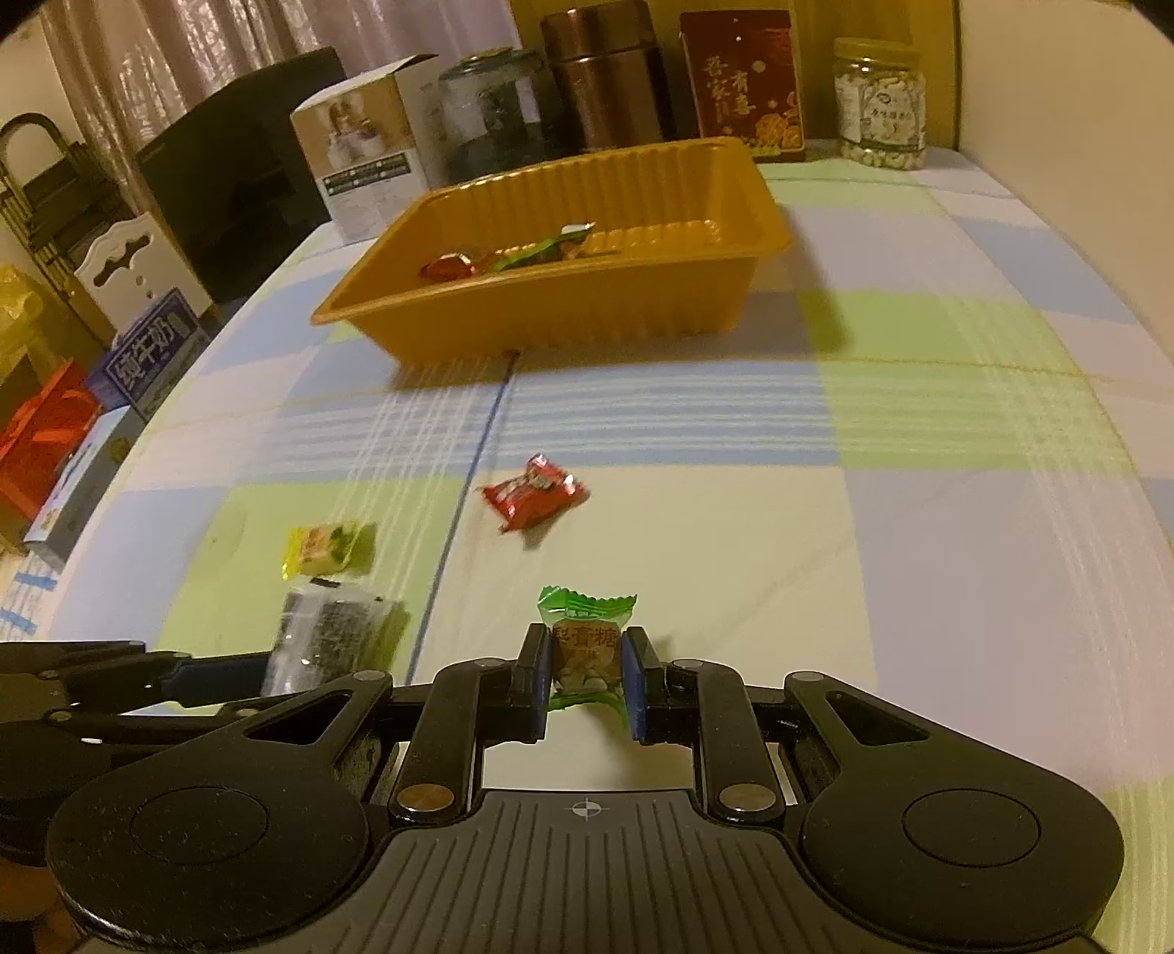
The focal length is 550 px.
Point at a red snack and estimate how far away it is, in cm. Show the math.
Pixel: (527, 498)
Edges: (497, 510), (568, 473)
Size in pixels = sqrt((568 - 497)^2 + (510 - 473)^2) = 80 px
Physical size ≈ 3.5 cm
Depth = focal length * physical size / size in pixels = 550 * 3.5 / 80 = 24.1 cm
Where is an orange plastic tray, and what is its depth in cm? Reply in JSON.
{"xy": [687, 216], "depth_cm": 38.2}
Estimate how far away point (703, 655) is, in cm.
18.3
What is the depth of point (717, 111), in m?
0.42
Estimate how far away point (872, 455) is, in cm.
21.8
